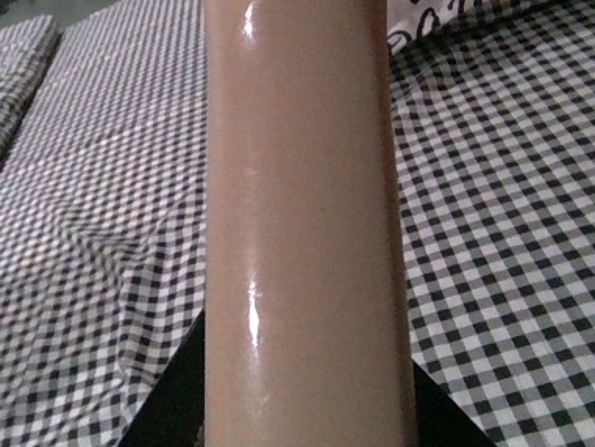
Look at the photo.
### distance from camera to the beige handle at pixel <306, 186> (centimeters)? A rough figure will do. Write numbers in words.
seven centimetres

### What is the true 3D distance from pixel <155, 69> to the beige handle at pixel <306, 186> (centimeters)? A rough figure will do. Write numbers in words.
one hundred sixteen centimetres

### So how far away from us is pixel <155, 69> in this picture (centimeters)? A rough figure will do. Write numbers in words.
one hundred sixteen centimetres

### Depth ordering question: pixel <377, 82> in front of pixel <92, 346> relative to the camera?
yes

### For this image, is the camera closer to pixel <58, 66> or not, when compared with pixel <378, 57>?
no

